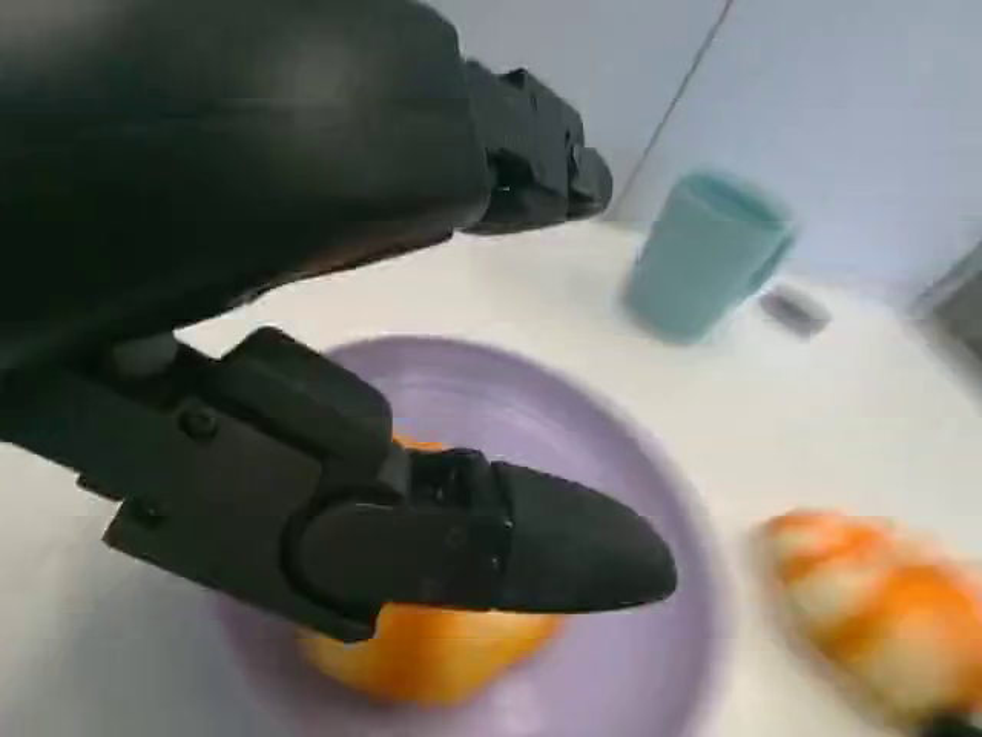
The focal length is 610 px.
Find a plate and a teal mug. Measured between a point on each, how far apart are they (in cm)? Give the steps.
Plate: pixel (629, 455), depth ≈ 28.0 cm
Teal mug: pixel (706, 254), depth ≈ 35.9 cm
Gap in the image plane ≈ 12.6 cm
Depth gap = 35.9 − 28.0 = 7.9 cm
Straight-line distance = √(gap in the image plane² + depth gap²) = √(12.6² + 7.9²) = 14.9 cm
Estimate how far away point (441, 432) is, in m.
0.266
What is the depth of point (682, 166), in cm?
48.5
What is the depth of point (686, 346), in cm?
39.1
